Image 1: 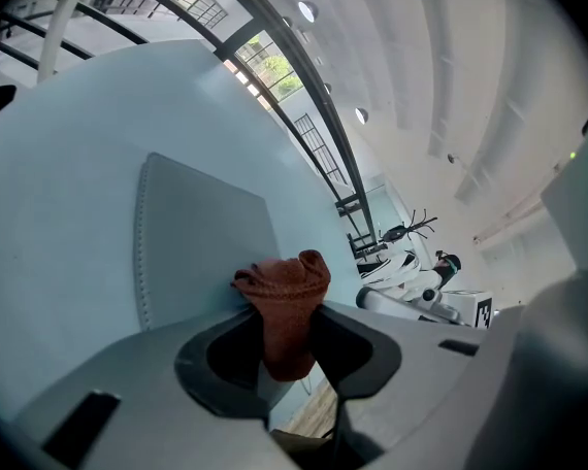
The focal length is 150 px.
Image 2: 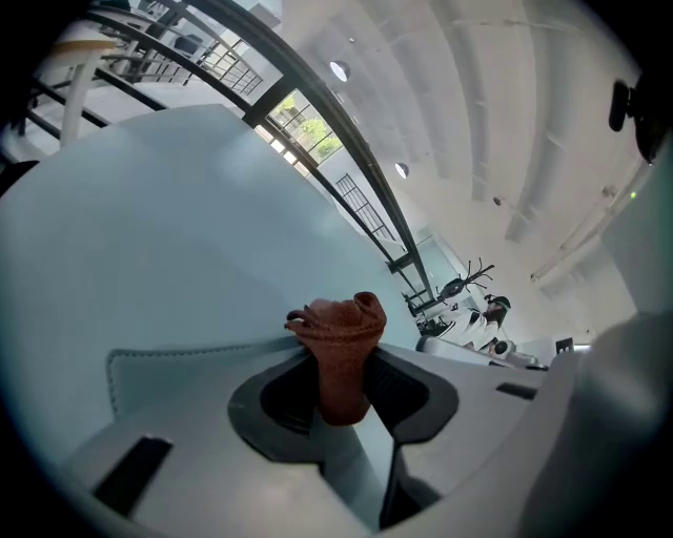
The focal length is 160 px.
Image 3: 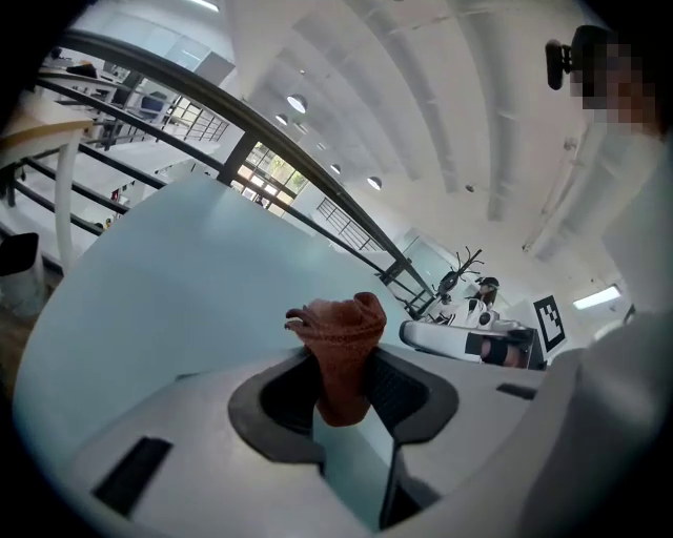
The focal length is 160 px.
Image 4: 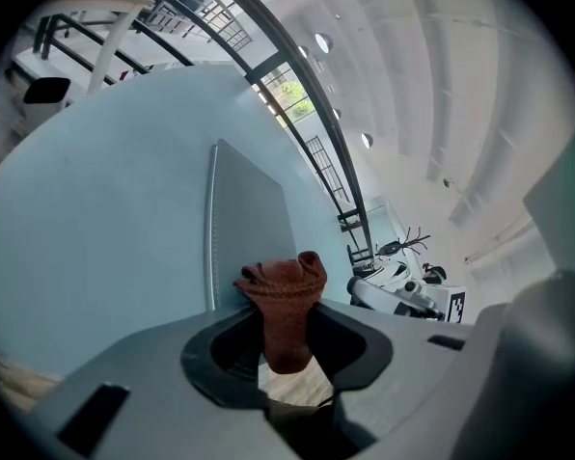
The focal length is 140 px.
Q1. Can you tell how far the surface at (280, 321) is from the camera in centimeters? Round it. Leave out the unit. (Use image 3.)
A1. 21

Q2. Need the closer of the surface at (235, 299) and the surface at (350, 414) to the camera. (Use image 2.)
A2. surface at (350, 414)

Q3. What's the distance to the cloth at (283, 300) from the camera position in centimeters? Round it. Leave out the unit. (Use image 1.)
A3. 8

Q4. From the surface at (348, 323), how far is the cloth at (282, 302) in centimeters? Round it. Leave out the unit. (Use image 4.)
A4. 4

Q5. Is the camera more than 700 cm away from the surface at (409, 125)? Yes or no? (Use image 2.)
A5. No.

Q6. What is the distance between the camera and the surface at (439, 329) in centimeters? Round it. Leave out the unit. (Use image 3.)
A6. 12

